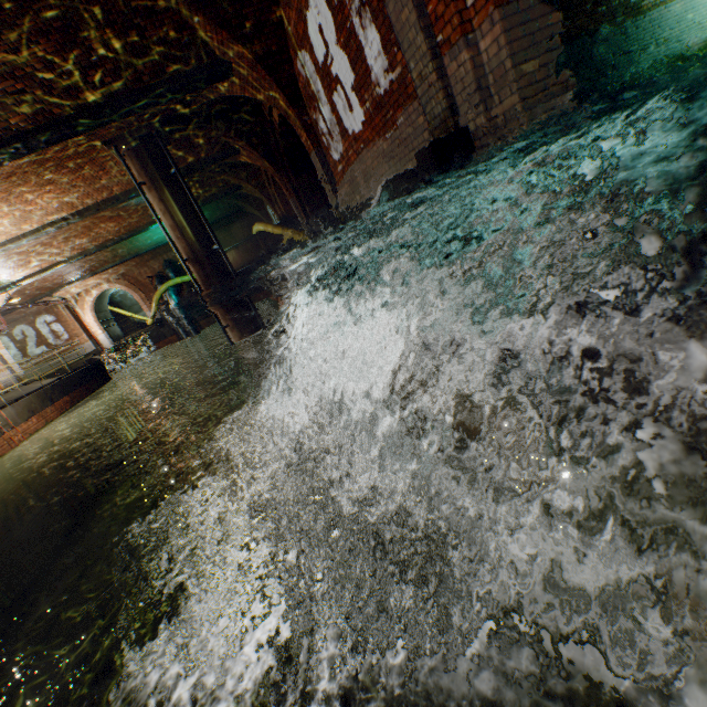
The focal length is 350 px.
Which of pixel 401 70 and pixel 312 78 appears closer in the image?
pixel 401 70

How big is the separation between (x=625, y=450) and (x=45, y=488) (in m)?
16.0

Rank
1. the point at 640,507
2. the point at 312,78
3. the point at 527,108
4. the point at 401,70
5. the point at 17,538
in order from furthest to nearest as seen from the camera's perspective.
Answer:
the point at 17,538 → the point at 312,78 → the point at 401,70 → the point at 527,108 → the point at 640,507

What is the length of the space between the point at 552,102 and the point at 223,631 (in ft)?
31.5

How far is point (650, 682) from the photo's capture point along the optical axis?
5.82ft

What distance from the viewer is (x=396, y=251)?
9.69ft

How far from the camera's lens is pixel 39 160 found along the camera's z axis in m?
8.20

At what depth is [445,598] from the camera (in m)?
1.46

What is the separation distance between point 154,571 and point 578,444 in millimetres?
11484

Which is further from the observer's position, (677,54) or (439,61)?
(677,54)

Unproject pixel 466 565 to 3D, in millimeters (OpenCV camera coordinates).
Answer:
(1272, 2377, 3973)

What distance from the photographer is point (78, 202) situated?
10.8 metres

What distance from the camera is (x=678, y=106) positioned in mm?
3549

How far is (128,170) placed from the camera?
30.0 ft

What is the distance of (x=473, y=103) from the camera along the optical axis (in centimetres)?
351

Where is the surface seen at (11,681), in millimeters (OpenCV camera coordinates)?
(-7046, 6750, 7285)

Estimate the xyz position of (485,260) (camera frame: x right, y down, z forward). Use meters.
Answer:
(0.95, -0.67, 2.53)

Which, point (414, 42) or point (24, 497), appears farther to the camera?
point (24, 497)

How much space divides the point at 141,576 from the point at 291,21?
1296cm

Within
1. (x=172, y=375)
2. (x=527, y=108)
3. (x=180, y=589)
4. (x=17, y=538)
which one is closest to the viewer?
(x=527, y=108)

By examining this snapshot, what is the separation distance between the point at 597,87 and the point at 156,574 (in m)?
17.5

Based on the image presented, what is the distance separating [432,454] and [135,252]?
23107 mm

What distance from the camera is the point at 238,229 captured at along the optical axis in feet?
85.4
